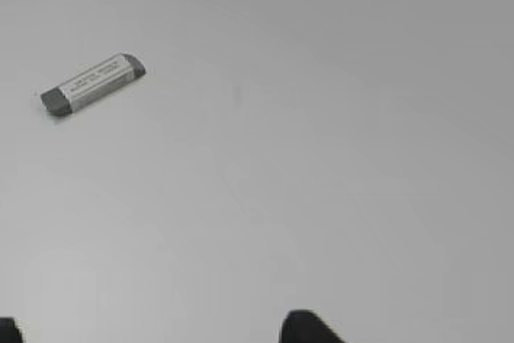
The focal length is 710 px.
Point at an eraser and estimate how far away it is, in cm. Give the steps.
Pixel: (119, 70)
Edges: (48, 108), (138, 61)
Span in pixels = √((138 − 48)² + (108 − 61)²) = 102 px
Actual span ≈ 6.1 cm
Depth = focal length × actual span ÷ span in pixels = 710 × 6.1 ÷ 102 = 42.5 cm
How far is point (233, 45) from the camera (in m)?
0.43
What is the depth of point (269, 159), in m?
0.39
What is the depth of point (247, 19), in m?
0.44
